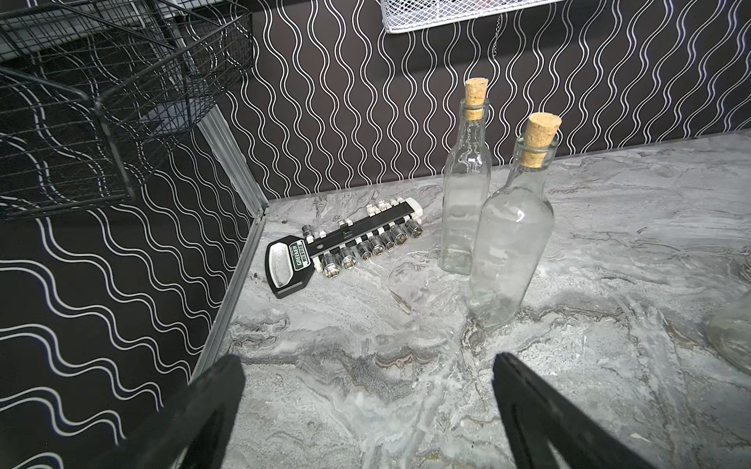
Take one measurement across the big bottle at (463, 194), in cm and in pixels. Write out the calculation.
Physical span ≈ 27.3 cm
Edge pixels: (454, 272), (479, 77)
Apparent span = √((479 - 454)² + (272 - 77)²) = 197 px
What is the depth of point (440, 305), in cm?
40.5
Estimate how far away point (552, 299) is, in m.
0.384
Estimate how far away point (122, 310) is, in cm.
34.4
